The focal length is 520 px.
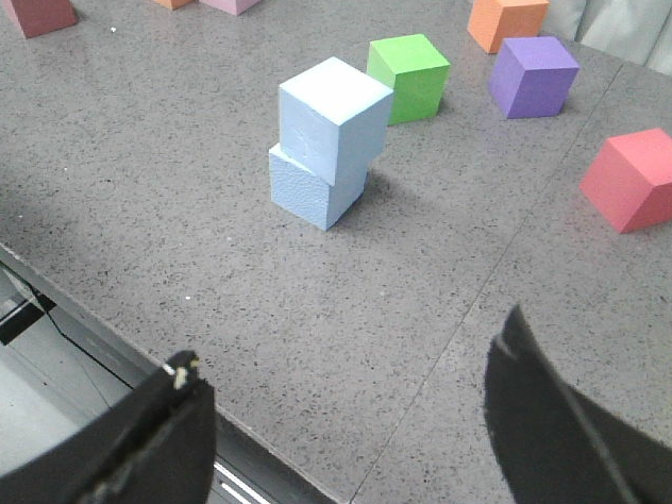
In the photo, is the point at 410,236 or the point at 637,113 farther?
the point at 637,113

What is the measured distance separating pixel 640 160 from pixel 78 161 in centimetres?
49.1

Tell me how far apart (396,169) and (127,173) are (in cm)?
24.7

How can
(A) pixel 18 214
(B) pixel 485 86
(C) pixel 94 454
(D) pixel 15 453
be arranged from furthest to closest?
(D) pixel 15 453, (B) pixel 485 86, (A) pixel 18 214, (C) pixel 94 454

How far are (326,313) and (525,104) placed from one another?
1.076ft

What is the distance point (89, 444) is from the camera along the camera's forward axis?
0.078 metres

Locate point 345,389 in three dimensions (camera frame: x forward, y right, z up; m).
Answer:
(0.358, 0.006, -0.093)

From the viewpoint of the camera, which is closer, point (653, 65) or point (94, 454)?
point (94, 454)

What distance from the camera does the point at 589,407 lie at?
3.35 inches

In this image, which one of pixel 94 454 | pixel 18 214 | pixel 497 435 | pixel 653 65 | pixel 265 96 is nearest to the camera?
pixel 94 454

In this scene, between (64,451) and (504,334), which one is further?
(504,334)

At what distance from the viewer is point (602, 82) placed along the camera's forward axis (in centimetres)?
62.4

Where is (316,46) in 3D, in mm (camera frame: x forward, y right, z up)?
(628, -24, 248)

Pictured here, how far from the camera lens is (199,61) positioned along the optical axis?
1.931 feet

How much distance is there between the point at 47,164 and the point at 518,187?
1.419 ft

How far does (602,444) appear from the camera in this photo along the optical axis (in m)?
0.073

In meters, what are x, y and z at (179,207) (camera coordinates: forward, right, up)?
(0.450, -0.135, 0.038)

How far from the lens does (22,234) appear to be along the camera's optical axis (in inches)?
16.54

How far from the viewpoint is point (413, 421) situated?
348 mm

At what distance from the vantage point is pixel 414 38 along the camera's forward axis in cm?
53.5

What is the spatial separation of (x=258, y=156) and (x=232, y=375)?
22.4 centimetres

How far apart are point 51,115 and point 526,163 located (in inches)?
18.48

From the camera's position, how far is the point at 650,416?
0.364m
